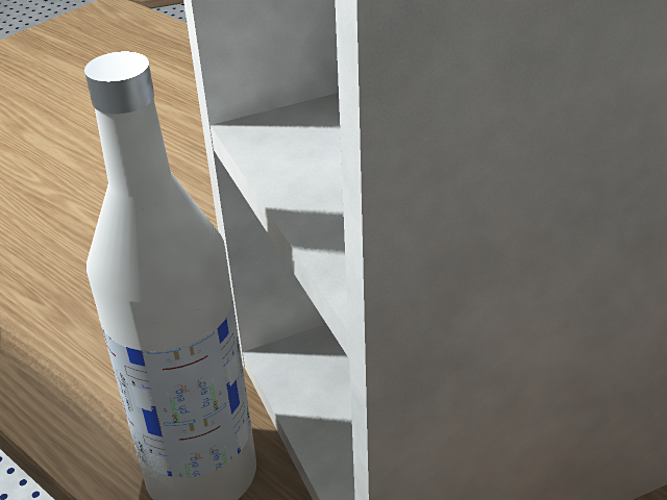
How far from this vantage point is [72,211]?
0.852m

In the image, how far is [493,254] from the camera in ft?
1.273

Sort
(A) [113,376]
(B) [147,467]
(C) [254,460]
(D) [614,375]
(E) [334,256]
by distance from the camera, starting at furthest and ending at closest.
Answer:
(A) [113,376]
(C) [254,460]
(B) [147,467]
(D) [614,375]
(E) [334,256]

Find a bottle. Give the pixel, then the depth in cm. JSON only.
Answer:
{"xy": [165, 302], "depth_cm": 47.0}

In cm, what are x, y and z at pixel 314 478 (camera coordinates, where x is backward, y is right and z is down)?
(-58.2, -1.2, 14.7)

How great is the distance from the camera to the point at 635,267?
43.6cm

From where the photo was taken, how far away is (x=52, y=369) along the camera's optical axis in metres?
0.692

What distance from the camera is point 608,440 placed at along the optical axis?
522 mm

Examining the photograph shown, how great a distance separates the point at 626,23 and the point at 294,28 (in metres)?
0.240

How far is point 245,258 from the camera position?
62.3 centimetres

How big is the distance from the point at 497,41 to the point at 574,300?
157 mm

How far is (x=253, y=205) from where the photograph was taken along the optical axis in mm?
506

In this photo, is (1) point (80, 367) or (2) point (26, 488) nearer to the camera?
(1) point (80, 367)

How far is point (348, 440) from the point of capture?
0.605 metres

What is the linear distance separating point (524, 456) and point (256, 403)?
22.8 cm

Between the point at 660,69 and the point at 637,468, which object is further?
the point at 637,468

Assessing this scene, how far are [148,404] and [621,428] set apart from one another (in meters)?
0.273

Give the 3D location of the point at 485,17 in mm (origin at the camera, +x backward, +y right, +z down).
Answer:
(-315, 53, -81)
